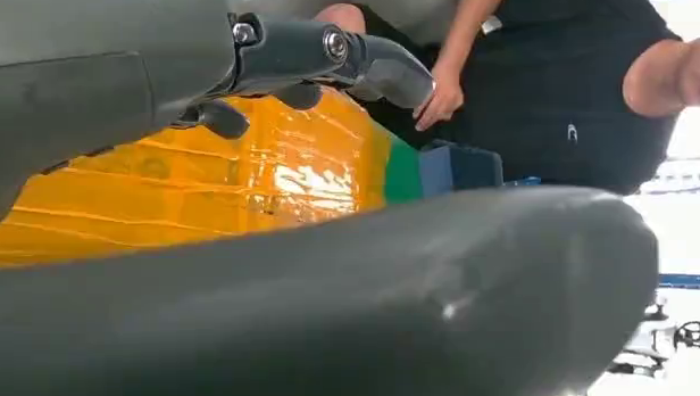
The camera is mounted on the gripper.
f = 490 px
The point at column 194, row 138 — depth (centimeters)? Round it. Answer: 35
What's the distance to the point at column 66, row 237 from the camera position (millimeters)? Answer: 272
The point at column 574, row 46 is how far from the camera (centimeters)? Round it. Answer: 99
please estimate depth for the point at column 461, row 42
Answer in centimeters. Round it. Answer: 106
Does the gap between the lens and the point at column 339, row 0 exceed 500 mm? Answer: yes
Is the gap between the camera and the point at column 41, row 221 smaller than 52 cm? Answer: yes
